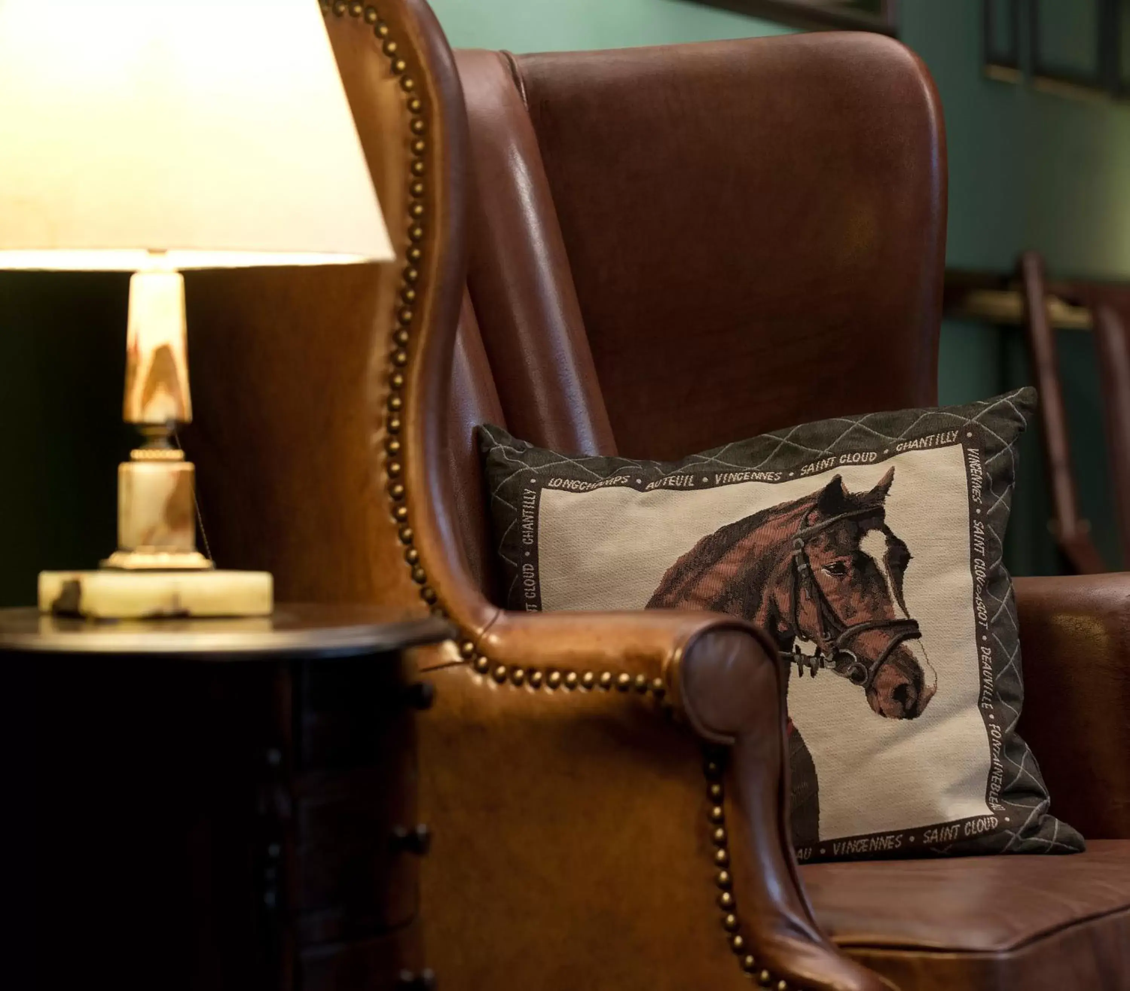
Edge to edge, how wide is the decorative throw pillow, in cm?
=> 41 cm
Could you estimate how far the chair armrest at pixel <617, 648> is from the camera, in cm?
=> 186 cm
The decorative throw pillow and the chair backrest at pixel <696, 242>: which of them is farther from the lens?
=> The chair backrest
Based on this photo, what's the distance between the chair armrest at pixel <617, 648> and the decorative throw pillow at pixel <827, 606>, in cm?
=> 30 cm
